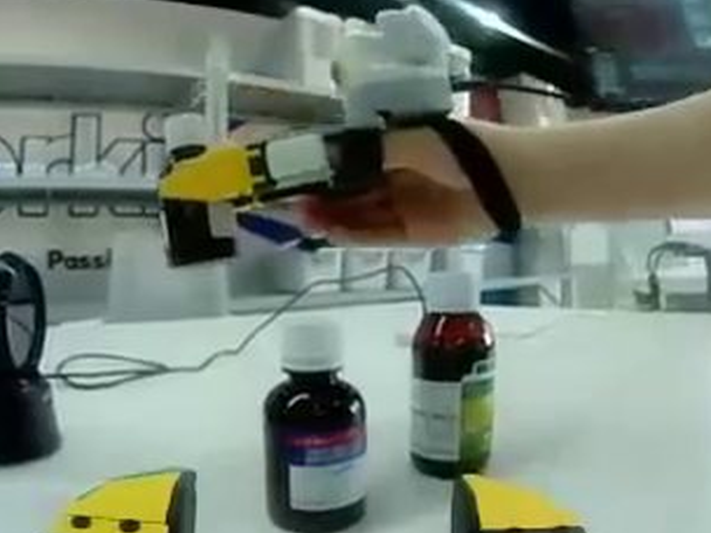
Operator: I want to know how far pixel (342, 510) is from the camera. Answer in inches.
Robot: I'd say 7.8 in.
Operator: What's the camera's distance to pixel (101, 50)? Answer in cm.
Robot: It's 192.5 cm away.
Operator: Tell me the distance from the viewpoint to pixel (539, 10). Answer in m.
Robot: It's about 2.741 m away.
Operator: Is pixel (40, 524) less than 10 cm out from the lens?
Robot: No.
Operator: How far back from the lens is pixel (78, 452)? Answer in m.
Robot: Roughly 0.267 m.
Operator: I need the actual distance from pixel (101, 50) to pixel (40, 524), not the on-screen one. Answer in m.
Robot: That's roughly 2.319 m.
